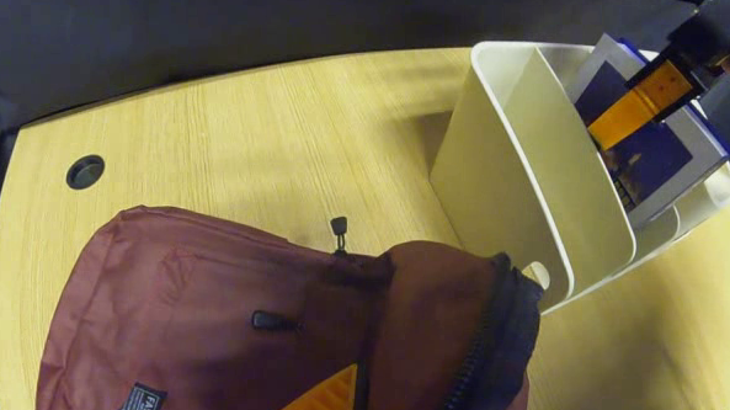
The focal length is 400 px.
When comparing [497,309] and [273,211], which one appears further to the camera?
[273,211]

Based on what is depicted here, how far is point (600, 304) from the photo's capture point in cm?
40.0

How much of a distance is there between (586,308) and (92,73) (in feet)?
2.273

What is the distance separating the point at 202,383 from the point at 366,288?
0.159m

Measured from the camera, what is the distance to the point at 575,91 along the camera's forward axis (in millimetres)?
345

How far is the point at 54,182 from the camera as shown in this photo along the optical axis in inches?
15.94

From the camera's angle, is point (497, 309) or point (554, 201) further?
point (554, 201)

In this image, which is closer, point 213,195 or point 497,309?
point 497,309

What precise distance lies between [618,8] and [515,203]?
0.486 meters

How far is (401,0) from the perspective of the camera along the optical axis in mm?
442

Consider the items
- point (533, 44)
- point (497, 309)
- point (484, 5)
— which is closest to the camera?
point (497, 309)

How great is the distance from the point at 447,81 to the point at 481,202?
0.984ft

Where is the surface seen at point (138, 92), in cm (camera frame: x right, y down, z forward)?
(-33.3, -19.1, 49.2)

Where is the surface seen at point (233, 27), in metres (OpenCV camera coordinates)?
(-0.158, -0.245, 0.414)

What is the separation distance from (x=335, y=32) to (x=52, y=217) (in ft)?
1.516

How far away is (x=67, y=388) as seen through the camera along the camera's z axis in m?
0.212

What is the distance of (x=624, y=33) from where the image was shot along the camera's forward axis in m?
0.520

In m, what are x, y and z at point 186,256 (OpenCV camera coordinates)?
(-0.150, 0.048, 0.304)

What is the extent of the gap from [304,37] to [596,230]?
436 mm

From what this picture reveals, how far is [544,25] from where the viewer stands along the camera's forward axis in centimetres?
55.1

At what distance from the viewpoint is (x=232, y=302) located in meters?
0.296

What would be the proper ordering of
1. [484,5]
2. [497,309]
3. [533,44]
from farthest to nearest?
[484,5] → [533,44] → [497,309]

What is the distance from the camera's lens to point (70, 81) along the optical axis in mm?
386
